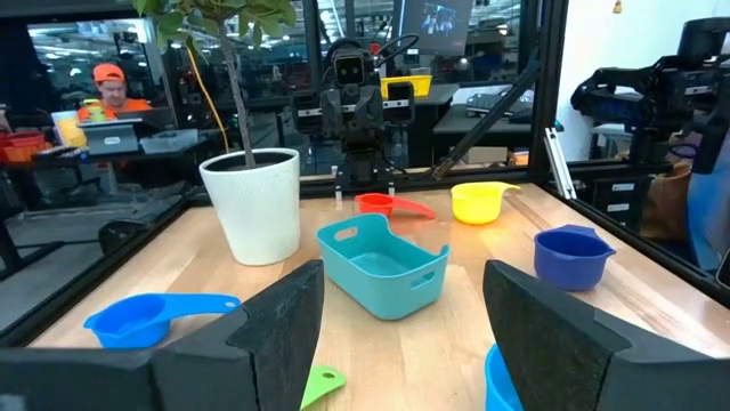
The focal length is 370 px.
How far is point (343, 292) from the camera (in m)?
0.442
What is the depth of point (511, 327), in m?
0.088
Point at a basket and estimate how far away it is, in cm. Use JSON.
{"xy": [382, 265], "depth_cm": 48.9}
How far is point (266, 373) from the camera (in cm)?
6.4
